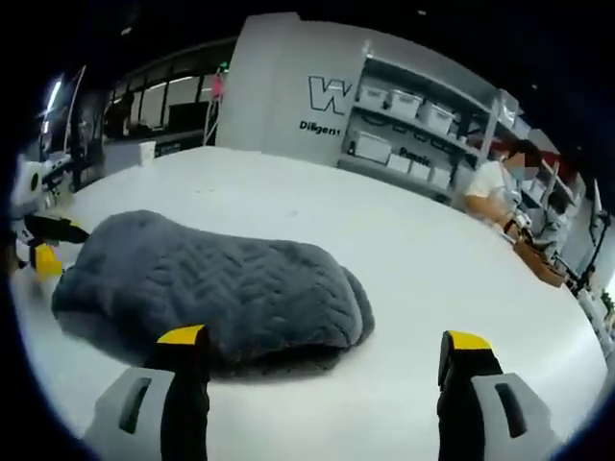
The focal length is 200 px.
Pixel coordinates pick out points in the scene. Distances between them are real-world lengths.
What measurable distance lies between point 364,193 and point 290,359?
1.860 feet

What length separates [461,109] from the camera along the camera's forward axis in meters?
1.700

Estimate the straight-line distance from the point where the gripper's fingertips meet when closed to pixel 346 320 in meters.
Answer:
0.015

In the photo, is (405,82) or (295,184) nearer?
(295,184)

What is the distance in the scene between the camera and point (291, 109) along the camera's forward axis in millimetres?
2170

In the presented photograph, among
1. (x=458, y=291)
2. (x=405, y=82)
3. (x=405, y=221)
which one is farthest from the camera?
(x=405, y=82)

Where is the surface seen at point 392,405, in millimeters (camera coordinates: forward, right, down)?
(120, 62, 140)

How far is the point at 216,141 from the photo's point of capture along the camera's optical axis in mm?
2285

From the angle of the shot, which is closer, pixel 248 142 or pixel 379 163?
pixel 379 163

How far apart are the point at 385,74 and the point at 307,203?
90.01 inches

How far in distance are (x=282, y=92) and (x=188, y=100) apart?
2.050m

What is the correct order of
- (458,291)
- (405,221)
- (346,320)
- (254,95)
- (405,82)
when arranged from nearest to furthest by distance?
(346,320), (458,291), (405,221), (405,82), (254,95)

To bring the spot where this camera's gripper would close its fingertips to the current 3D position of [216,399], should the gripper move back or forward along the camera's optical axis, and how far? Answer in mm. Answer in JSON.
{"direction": "back", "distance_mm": 27}

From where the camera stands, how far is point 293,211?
0.395m

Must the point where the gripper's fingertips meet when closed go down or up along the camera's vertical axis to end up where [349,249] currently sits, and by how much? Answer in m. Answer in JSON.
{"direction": "up", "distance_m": 0.040}

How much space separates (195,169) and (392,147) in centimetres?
234.5

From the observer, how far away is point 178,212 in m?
0.299

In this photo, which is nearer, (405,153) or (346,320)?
(346,320)

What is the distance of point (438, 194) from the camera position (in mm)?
2365

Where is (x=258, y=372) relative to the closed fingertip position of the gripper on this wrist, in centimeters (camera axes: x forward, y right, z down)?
(0.2, -5.9, 4.9)

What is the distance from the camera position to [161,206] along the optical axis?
0.304 meters

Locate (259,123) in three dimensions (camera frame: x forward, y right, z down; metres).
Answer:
(2.199, -0.745, -1.466)

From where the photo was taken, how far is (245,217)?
33.5cm

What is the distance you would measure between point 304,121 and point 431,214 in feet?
7.217

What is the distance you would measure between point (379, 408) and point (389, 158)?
2.196 m

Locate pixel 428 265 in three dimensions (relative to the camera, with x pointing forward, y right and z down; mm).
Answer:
(331, 198, 48)

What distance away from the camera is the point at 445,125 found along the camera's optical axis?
1492mm
